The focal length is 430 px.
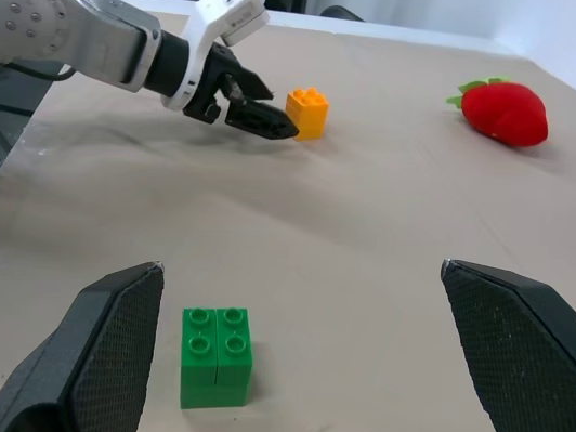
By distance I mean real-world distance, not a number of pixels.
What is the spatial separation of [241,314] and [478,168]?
0.330m

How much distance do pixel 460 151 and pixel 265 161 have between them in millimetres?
214

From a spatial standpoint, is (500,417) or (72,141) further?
(72,141)

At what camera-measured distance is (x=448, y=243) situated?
329 millimetres

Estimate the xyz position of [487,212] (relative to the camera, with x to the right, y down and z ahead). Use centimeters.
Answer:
(16.9, -0.3, 37.3)

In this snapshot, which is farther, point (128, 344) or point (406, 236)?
point (406, 236)

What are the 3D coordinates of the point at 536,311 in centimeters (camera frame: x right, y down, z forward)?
(4.1, 1.6, 7.3)

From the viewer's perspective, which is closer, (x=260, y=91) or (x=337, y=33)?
(x=260, y=91)

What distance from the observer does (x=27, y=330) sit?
0.693 ft

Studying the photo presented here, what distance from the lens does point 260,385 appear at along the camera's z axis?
21.0 cm

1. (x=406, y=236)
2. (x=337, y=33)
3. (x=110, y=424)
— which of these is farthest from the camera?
(x=337, y=33)

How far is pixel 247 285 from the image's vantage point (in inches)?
10.21

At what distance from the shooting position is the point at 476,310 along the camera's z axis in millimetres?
89

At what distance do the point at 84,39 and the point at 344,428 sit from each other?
29.6 centimetres

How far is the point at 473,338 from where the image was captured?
0.295 ft

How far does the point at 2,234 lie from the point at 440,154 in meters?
0.388

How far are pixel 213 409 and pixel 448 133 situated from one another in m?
0.402

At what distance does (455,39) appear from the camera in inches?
33.38

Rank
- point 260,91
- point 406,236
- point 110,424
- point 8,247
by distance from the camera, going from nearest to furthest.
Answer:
point 110,424 < point 8,247 < point 406,236 < point 260,91

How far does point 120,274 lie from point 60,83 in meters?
0.436

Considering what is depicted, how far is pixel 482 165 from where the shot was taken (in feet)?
1.443

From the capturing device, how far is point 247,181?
0.348 meters

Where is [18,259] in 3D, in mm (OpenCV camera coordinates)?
(-161, 26, 247)
